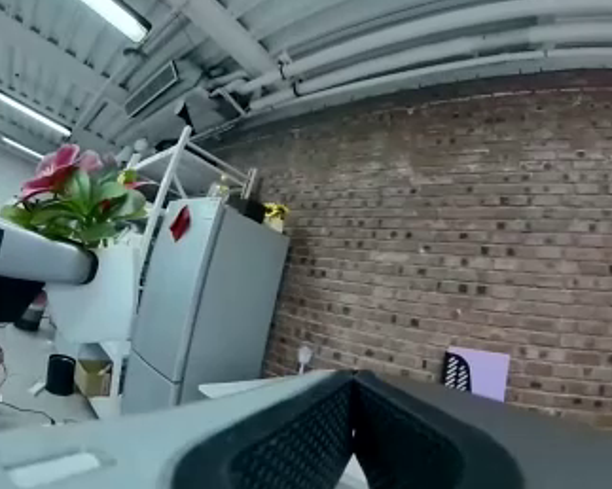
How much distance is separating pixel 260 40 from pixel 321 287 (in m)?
1.925

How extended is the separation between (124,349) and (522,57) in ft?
8.895

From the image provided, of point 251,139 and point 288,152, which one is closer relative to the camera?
point 288,152

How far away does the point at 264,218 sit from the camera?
5.150 feet

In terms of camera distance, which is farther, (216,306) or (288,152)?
(288,152)

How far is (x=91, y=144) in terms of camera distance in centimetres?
421.3

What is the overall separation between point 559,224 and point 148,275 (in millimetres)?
2055

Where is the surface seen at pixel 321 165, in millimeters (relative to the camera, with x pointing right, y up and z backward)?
(94, 524, -1866)

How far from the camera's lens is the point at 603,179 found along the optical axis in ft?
2.795

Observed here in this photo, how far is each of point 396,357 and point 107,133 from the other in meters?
4.998

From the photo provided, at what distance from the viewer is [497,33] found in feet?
3.420

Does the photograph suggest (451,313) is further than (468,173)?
No

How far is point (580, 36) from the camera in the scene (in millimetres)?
795

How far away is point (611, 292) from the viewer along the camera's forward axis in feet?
2.472

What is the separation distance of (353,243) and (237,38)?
1724 mm

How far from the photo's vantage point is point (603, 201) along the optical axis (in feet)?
2.749

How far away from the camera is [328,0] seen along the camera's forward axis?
151.5cm

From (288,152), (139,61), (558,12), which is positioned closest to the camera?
(558,12)

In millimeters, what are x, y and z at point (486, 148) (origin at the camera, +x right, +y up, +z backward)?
(913, 492, -1238)

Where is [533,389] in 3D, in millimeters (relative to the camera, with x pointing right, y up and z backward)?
(869, -597, -854)

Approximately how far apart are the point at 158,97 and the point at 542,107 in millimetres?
3087

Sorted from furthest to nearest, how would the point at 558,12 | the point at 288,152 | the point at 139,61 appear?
the point at 139,61
the point at 288,152
the point at 558,12

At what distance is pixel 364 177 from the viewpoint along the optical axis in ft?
5.360
